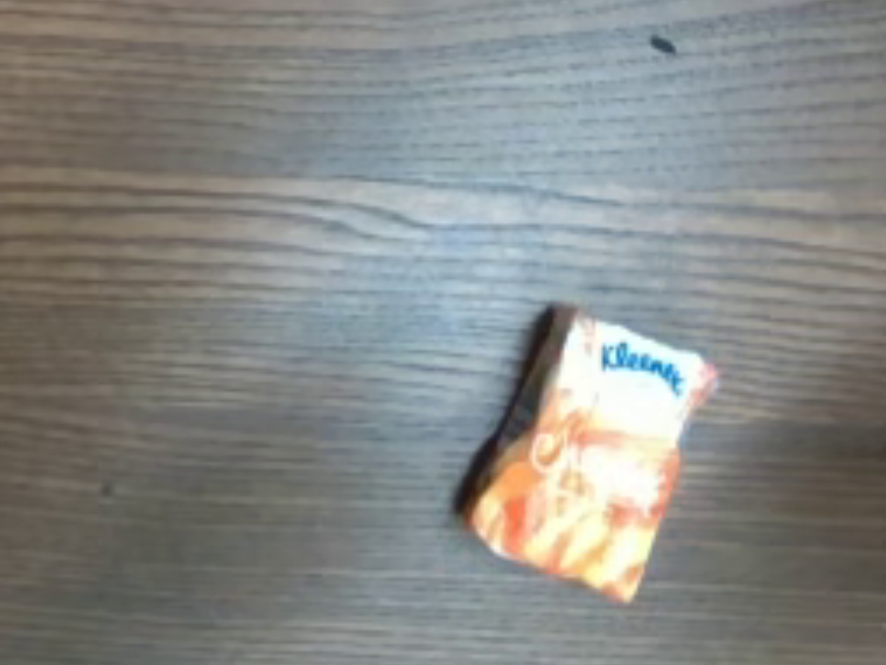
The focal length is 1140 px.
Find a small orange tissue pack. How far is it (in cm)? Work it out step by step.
Position in the image: (583, 463)
Edges: (544, 568), (633, 333)
Apparent size = √((633 − 544)² + (568 − 333)²) = 251 px
Real size ≈ 7.3 cm
Distance from the camera = focal length × real size ÷ apparent size = 1140 × 7.3 ÷ 251 = 33.2 cm
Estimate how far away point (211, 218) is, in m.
0.350
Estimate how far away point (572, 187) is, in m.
0.355
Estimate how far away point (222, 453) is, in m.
0.351
